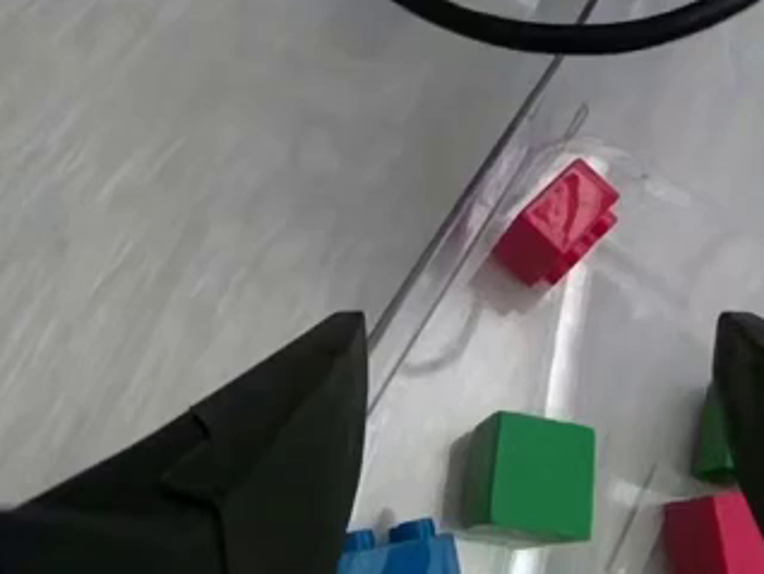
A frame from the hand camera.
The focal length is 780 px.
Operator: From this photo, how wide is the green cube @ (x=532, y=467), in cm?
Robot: 3.8cm
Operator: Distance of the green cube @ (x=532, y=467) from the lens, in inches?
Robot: 8.6in
